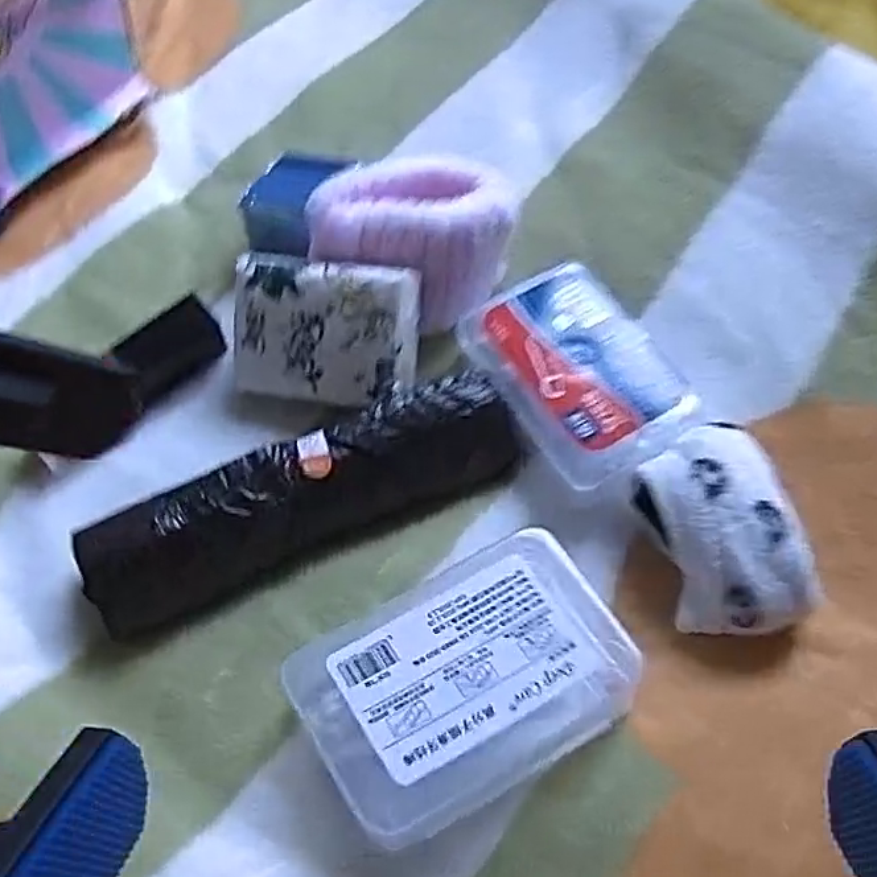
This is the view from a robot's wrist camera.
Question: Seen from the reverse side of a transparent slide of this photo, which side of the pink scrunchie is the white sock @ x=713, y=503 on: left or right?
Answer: left

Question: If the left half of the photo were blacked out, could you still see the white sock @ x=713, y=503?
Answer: yes

